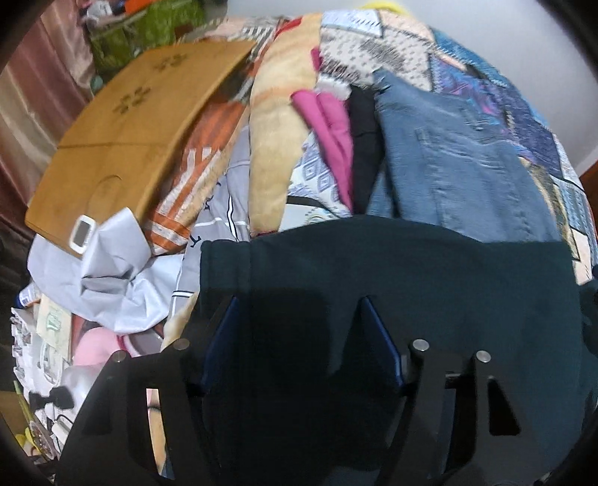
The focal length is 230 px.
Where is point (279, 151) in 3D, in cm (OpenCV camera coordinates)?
(-1.9, -8.6, 20.9)

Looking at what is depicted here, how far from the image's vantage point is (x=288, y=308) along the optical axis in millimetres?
116

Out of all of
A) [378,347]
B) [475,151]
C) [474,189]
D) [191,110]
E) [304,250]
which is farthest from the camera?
[191,110]

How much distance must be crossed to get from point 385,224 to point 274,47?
405 mm

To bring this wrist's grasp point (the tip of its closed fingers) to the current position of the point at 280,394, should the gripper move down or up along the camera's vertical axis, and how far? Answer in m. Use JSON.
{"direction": "down", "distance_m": 0.045}

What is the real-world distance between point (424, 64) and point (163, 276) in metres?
0.564

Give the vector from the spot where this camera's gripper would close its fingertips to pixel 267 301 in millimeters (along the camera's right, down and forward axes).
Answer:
(-17, -3, -12)

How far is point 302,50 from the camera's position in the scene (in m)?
0.277

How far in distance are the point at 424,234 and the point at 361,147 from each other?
0.362 feet

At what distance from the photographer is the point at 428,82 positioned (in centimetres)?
30.8

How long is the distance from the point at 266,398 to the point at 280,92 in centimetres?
29.5

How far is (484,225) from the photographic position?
0.150 metres

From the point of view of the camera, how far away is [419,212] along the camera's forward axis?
0.156 metres

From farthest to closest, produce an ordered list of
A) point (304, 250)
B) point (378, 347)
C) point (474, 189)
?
point (474, 189)
point (304, 250)
point (378, 347)

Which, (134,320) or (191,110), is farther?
(191,110)

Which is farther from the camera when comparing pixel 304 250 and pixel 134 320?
pixel 134 320

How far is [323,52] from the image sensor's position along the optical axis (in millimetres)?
262

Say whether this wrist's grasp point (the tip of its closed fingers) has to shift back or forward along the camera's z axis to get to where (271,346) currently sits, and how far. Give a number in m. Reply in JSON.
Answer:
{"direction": "back", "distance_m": 0.020}

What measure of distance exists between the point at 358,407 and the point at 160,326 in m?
0.206

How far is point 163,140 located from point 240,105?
0.179 meters

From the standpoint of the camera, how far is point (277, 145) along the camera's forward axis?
0.692ft

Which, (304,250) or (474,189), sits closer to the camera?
(304,250)

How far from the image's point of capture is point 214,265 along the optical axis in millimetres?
126

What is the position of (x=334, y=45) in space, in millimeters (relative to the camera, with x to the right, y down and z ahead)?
(57, -321, 272)

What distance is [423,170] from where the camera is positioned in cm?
16.6

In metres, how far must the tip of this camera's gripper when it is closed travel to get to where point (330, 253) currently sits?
0.033

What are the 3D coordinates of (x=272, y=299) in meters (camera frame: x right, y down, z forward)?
(-0.014, 0.031, 0.118)
